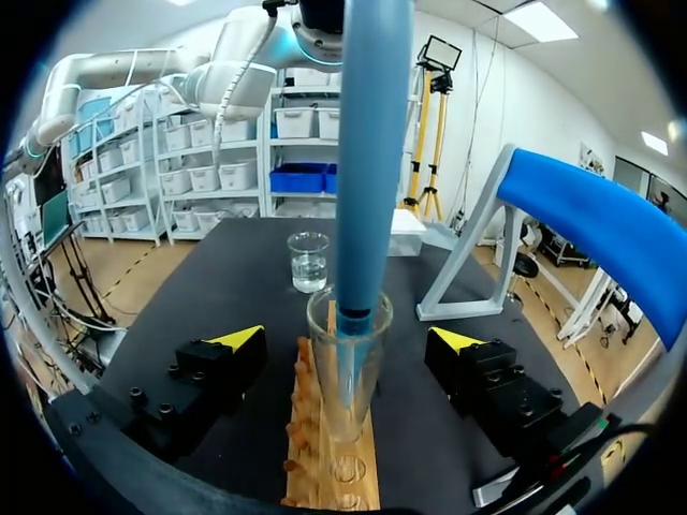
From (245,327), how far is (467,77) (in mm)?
2784

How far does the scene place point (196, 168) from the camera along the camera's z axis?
154.9cm

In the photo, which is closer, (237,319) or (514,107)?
(237,319)

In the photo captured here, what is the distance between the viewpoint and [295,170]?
2019mm

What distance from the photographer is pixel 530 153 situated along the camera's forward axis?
0.172 m

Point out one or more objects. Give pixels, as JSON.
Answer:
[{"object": "clear test tube", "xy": [346, 376]}]

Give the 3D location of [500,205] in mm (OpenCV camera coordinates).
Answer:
(190, -56, 232)

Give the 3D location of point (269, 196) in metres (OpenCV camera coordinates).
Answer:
(-0.634, -0.435, 1.730)

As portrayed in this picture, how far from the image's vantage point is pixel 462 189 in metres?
2.278

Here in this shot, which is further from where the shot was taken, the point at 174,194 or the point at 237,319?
the point at 174,194

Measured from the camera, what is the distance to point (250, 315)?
0.308 metres

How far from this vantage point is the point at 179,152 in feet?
4.741

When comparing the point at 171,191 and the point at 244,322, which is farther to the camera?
the point at 171,191

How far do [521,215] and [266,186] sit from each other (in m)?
1.756

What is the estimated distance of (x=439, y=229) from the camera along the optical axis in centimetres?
57.2

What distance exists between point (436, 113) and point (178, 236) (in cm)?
291.1

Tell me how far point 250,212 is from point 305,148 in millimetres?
831

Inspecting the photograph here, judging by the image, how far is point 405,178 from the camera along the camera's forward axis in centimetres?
208.1
